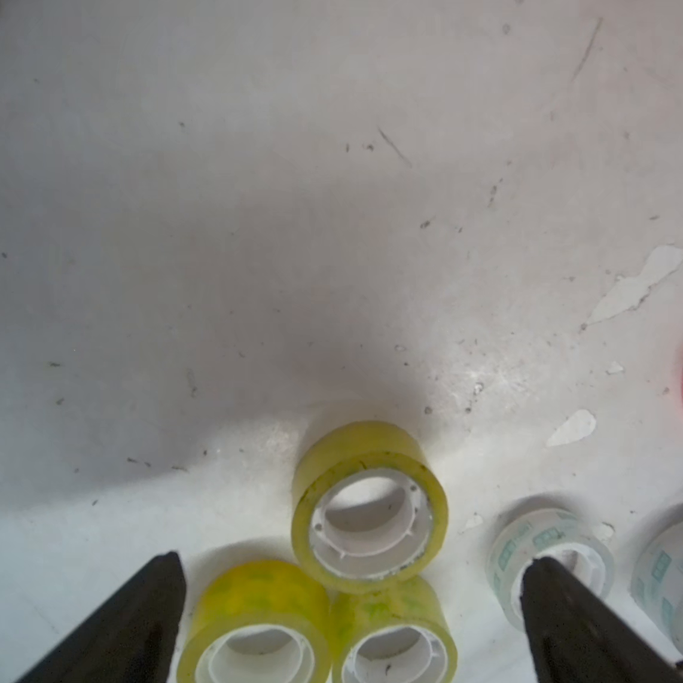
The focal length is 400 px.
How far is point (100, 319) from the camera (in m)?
0.107
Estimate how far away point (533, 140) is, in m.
0.108
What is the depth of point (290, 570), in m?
0.135
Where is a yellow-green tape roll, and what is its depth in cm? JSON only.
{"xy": [394, 649], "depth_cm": 15.1}
